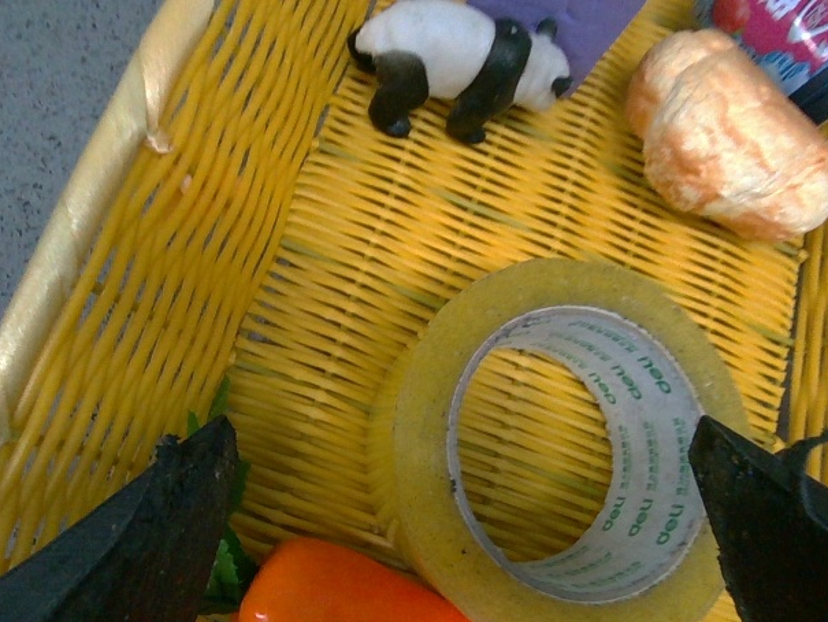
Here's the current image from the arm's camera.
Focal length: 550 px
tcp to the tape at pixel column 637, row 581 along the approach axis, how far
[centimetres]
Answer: 1.9 centimetres
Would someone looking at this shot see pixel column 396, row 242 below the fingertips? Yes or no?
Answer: no
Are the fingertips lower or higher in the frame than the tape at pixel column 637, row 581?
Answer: higher
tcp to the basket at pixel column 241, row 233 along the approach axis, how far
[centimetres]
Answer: 9.6 centimetres
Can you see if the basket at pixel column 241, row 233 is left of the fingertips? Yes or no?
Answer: yes
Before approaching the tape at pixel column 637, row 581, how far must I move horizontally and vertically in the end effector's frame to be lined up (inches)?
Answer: right by 2.1 inches, down by 2.7 inches
